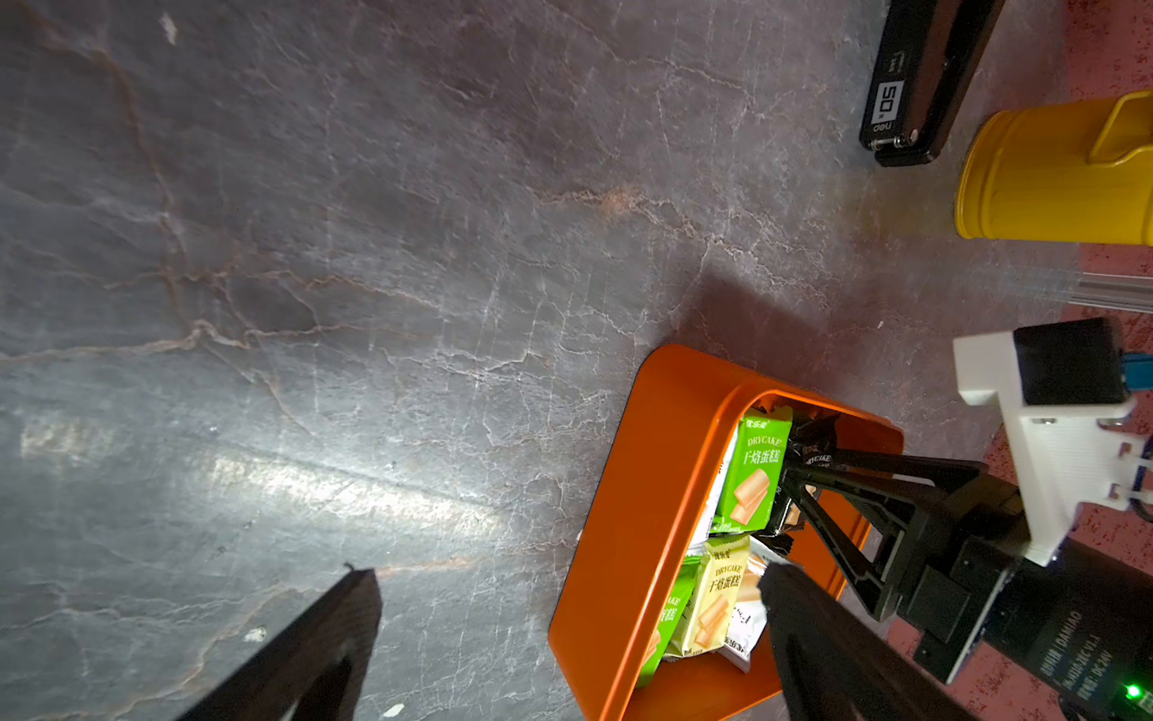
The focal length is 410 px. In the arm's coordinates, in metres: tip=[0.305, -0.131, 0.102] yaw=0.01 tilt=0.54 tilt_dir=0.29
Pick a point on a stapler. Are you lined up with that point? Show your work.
Stapler: pixel (922, 80)
Where the gripper would land: (463, 423)
Error right in the picture: about 0.253 m
Error up in the picture: about 0.141 m
Picture right, in the arm's axes = (cos(yaw), sin(yaw)) = (cos(0.01), sin(0.01)) = (1.000, 0.010)
Picture up, in the arm's axes = (-sin(yaw), cos(yaw)) = (-0.010, 1.000)
Move = error right * picture right + error up * picture up = 0.253 * (1.000, 0.010) + 0.141 * (-0.010, 1.000) = (0.252, 0.144) m
Target = tip + move = (0.305, -0.131) + (0.252, 0.144) = (0.557, 0.013) m
Distance to move = sqrt(0.252^2 + 0.144^2) = 0.290 m
Lined up (within 0.02 m)? 0.290 >= 0.02, so no
